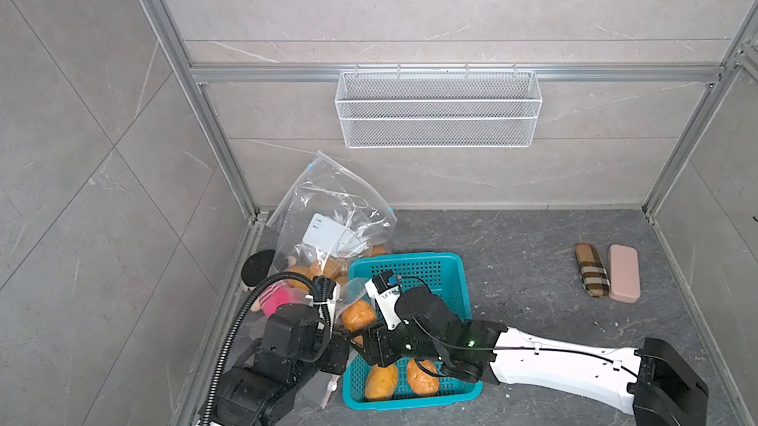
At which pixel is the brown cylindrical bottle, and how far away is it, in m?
(594, 276), 1.048 m
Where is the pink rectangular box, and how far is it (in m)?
(624, 287), 1.031 m
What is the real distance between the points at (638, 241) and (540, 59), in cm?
57.1
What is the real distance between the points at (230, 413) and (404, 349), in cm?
26.6
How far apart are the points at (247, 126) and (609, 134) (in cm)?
92.9
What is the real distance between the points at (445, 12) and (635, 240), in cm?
77.3
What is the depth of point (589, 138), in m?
1.092
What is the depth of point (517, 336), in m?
0.569
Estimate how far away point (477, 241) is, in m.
1.163
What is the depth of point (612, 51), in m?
0.916
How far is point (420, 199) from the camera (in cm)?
124.4
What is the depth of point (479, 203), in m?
1.261
